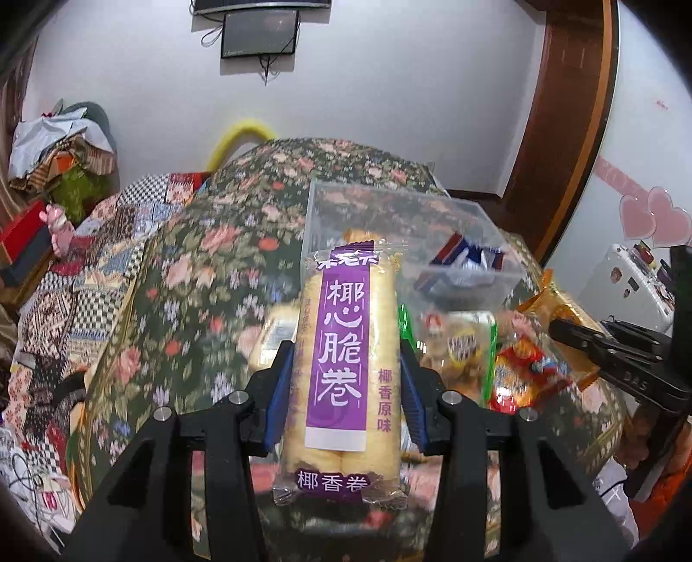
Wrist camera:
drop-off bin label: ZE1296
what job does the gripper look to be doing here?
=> It's picking up or moving packaged snacks around a clear plastic bin.
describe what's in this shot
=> A gripper's black jaws are around a purple-and-cream snack pack, with more snack packets and a clear bin on a floral cloth and another gripper at the right.
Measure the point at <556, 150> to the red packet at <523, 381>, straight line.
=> About 209.3 cm apart.
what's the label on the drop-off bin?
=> It's ZE1296
